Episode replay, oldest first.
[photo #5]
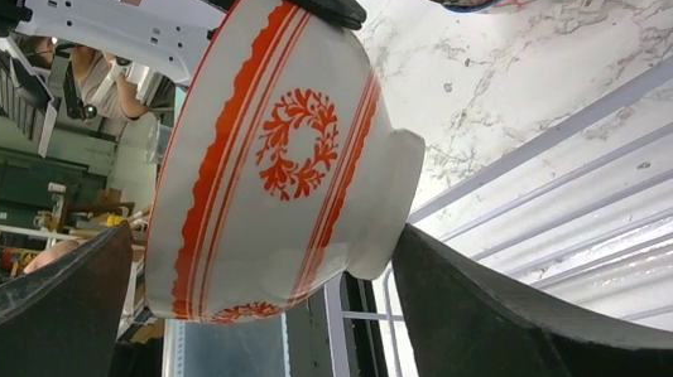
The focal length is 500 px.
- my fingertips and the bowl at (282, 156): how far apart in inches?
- About 1.6 inches straight-line.
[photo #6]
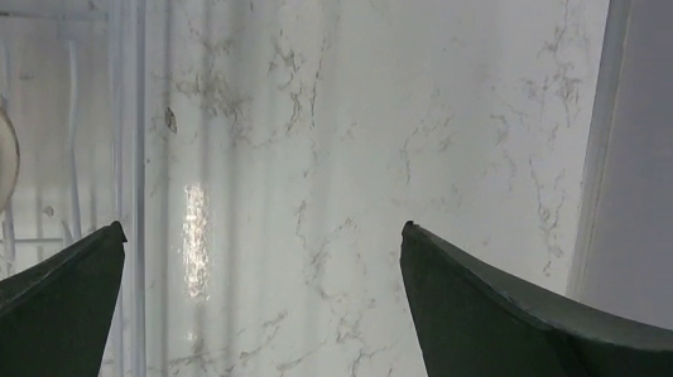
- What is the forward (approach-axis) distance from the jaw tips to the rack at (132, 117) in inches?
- That'd be 4.3 inches.
